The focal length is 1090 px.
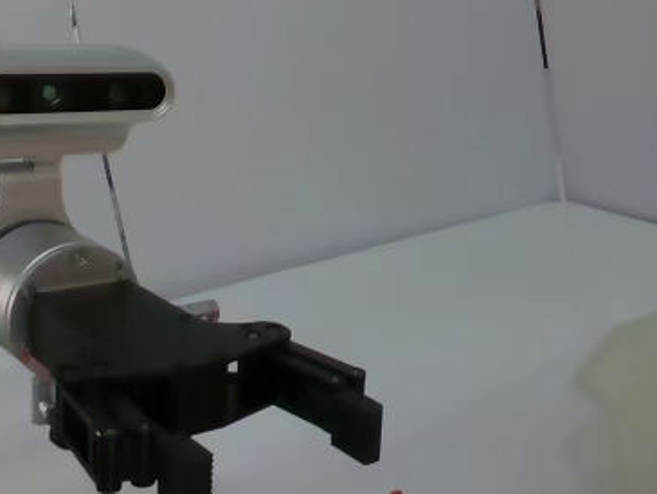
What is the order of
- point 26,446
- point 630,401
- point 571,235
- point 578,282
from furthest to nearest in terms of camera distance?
point 571,235
point 578,282
point 26,446
point 630,401

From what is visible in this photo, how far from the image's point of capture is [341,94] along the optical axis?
942mm

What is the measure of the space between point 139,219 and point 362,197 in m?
0.198

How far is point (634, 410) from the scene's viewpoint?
48.8 cm

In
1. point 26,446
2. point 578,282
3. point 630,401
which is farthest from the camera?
point 578,282

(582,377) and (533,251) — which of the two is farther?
(533,251)

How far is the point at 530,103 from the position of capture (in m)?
0.995

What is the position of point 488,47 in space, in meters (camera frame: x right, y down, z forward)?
(0.144, -0.178, 0.971)

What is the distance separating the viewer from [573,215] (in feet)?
3.153

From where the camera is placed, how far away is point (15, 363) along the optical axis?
0.823 metres

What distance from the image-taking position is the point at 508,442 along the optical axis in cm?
56.5

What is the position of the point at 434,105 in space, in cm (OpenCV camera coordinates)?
(9.5, -12.6, 96.9)

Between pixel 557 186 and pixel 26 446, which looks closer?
pixel 26 446

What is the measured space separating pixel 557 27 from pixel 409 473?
53.4 cm

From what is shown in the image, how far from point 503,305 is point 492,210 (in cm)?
25.7

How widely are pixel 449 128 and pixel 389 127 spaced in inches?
2.24

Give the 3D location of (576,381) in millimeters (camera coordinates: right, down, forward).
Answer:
(110, 59, 491)

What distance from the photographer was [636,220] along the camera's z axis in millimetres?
904

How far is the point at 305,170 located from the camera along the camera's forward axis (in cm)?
94.8

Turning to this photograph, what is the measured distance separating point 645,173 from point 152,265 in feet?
1.370

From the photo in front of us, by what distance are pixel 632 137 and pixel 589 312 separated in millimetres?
231

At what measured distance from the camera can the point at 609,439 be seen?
1.546ft

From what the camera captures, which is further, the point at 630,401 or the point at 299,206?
the point at 299,206
